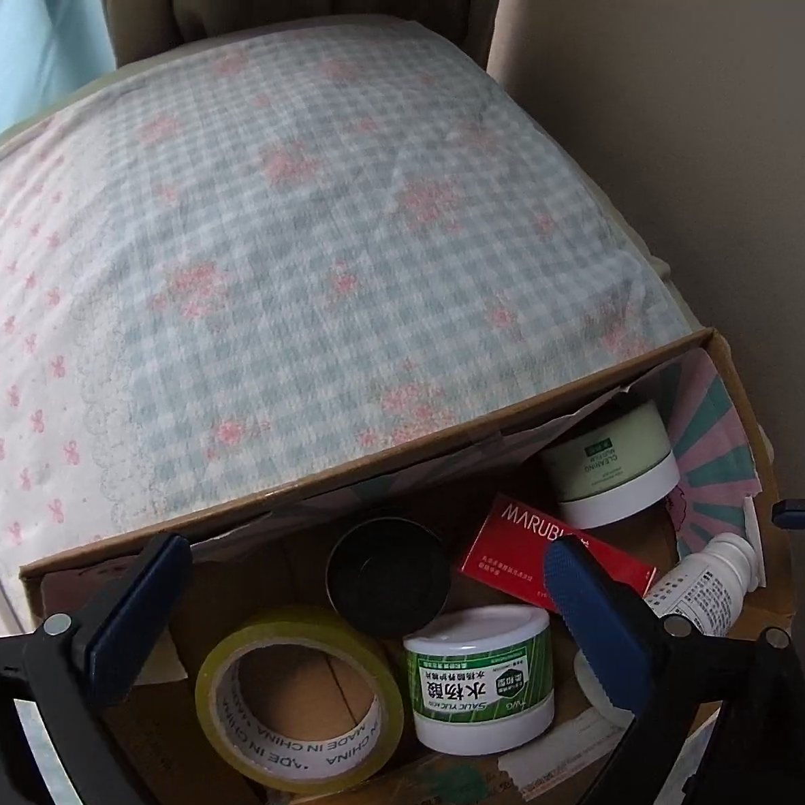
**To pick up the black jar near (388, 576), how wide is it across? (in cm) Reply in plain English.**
Side to side, the width of the black jar near (388, 576) is about 5.3 centimetres.

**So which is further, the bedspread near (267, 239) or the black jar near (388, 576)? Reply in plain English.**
In this photo, of the bedspread near (267, 239) and the black jar near (388, 576), the more distant one is the bedspread.

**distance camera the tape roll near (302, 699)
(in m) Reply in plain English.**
Measured from the camera, the tape roll near (302, 699) is 0.185 metres away.

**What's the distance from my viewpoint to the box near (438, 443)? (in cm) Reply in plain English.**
The box near (438, 443) has a depth from the camera of 12.9 centimetres.

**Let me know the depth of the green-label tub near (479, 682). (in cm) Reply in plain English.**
The camera sees the green-label tub near (479, 682) at a depth of 13.8 centimetres.

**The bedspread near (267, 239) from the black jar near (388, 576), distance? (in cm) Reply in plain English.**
distance from the bedspread near (267, 239) to the black jar near (388, 576) is roughly 21.5 centimetres

